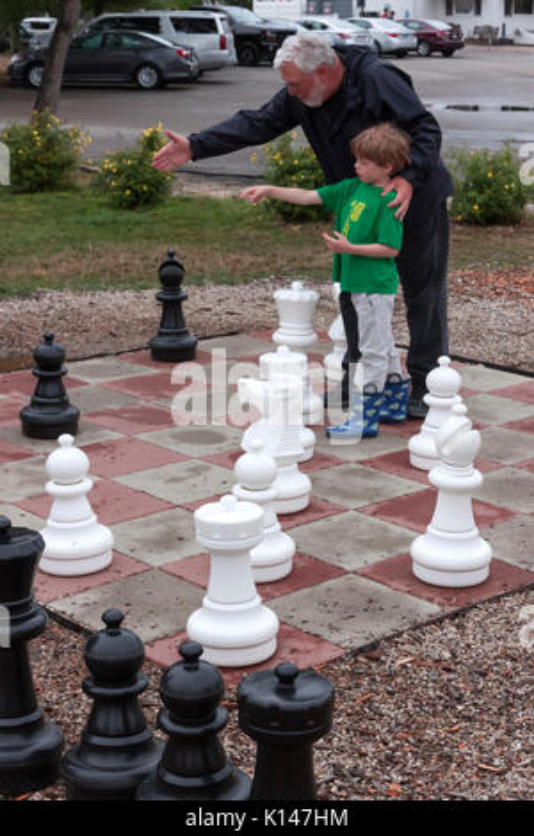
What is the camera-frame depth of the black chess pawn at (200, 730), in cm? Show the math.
Opposite edges: (192, 640), (192, 799)
Physical size parallel to the image plane ≈ 34.4 cm
Size in the image = 799 - 640 = 159 px
Focal length ≈ 1270 px
Distance from the camera = focal length * physical size / size in the image = 1270 * 34.4 / 159 = 274.8 cm
